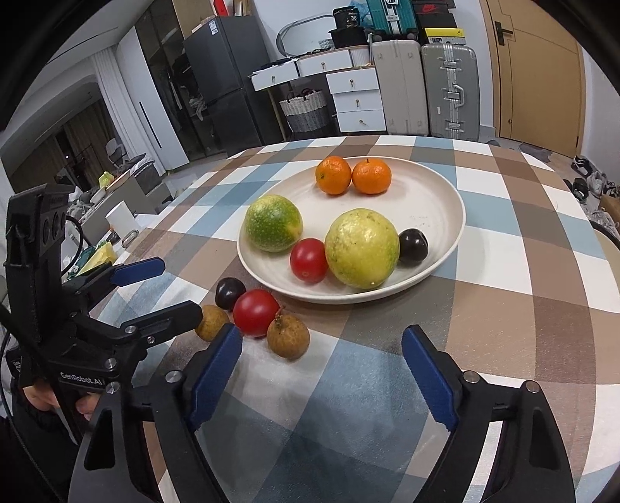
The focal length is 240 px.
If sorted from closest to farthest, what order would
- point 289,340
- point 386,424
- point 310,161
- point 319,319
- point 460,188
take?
1. point 386,424
2. point 289,340
3. point 319,319
4. point 460,188
5. point 310,161

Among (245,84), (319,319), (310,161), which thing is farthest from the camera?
(245,84)

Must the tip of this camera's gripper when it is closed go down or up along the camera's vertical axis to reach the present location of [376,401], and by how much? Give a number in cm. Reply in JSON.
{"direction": "down", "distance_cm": 4.5}

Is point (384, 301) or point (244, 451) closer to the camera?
point (244, 451)

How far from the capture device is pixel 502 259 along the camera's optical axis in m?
0.166

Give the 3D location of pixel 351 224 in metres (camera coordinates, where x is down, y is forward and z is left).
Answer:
(-0.028, 0.152, -0.020)

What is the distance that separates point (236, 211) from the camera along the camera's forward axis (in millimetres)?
328

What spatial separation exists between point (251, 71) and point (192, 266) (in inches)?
90.02

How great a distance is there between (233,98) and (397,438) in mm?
2517

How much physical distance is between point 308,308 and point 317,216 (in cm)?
11.5

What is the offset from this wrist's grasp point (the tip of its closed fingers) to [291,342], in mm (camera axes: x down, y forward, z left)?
(10, 14, 20)

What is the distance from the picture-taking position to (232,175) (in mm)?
448

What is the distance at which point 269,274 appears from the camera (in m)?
0.206

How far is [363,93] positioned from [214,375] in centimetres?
196.8

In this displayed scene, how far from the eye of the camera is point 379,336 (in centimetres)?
15.5

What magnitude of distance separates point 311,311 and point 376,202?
0.143 metres

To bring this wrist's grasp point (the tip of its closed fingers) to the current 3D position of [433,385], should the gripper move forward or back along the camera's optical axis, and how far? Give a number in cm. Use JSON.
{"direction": "back", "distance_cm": 5.3}

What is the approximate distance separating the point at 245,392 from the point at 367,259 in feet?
0.413

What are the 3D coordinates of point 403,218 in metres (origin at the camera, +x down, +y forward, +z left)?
(-0.049, 0.224, -0.082)

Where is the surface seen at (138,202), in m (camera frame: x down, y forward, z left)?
(-0.415, 1.149, 1.175)

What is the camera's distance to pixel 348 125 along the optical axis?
172.1 cm

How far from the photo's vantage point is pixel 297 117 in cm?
176.6

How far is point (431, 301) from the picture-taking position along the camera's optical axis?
0.162 meters

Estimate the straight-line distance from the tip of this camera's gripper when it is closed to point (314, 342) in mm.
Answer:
39

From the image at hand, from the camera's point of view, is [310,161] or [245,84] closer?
[310,161]

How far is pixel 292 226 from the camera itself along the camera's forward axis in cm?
20.3

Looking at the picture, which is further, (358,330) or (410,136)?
(410,136)
